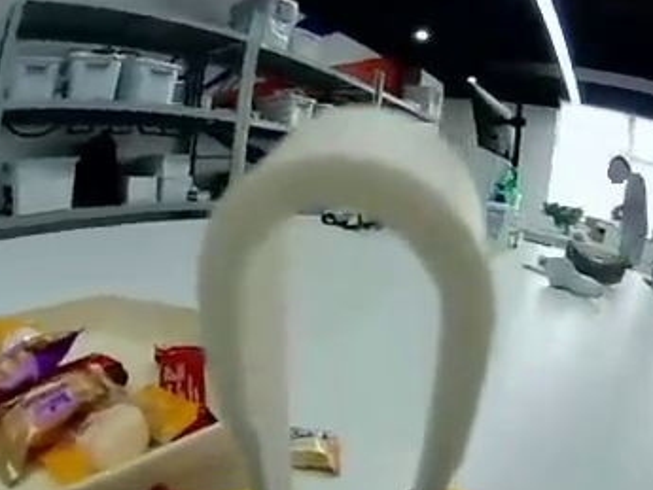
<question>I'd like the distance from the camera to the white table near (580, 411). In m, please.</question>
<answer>About 0.226 meters.</answer>
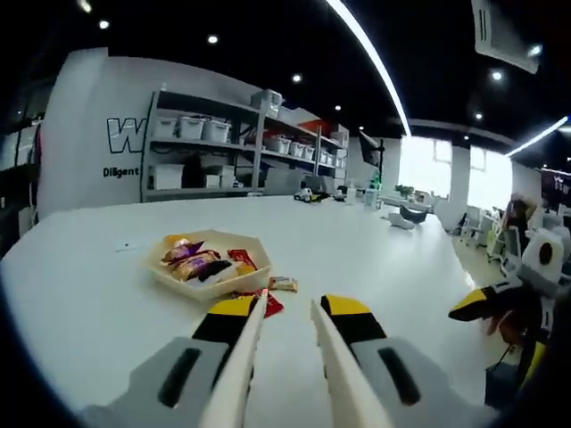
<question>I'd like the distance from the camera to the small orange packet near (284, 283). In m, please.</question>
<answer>About 0.251 meters.</answer>
